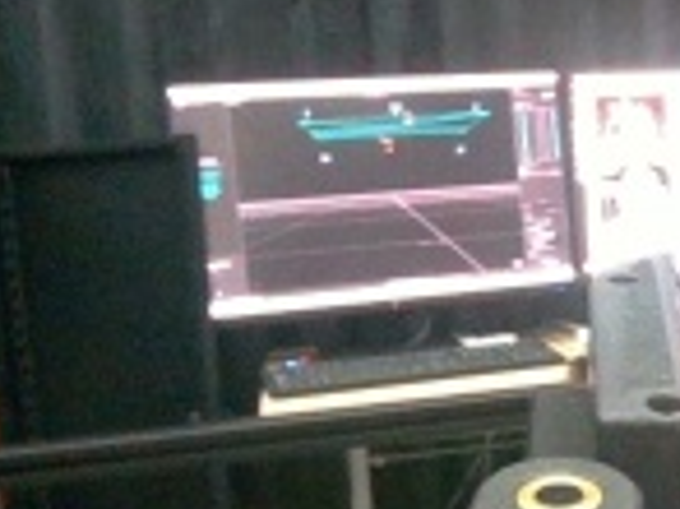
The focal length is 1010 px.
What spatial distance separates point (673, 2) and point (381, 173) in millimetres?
876

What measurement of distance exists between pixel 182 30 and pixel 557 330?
35.75 inches

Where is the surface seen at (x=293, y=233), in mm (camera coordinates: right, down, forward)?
(-61, -30, 1599)

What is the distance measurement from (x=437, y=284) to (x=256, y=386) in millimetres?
355

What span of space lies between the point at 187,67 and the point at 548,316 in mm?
827

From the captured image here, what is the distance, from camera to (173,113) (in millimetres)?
1574

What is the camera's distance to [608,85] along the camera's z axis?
1632 millimetres

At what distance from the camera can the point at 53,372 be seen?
1952 mm

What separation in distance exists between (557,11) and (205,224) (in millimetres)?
896

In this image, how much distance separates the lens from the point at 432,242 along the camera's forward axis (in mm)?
1615

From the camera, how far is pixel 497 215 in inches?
63.90

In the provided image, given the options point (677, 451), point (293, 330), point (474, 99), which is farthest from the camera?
point (293, 330)

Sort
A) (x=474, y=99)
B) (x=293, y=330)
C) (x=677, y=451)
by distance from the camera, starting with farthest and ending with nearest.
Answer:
(x=293, y=330) > (x=474, y=99) > (x=677, y=451)

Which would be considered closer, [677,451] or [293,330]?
[677,451]

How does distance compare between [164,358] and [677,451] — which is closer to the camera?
[677,451]

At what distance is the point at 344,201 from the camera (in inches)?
63.10

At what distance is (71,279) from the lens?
6.059 feet

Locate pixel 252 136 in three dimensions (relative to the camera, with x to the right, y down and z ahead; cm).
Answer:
(-12.0, -17.5, 158.7)

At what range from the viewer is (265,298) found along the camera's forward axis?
160.1 centimetres

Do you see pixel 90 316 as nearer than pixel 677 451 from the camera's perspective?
No

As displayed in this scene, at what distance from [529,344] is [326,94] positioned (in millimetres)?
497

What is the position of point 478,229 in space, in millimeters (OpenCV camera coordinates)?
(226, -41, 1621)

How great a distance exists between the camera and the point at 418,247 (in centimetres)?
161.4
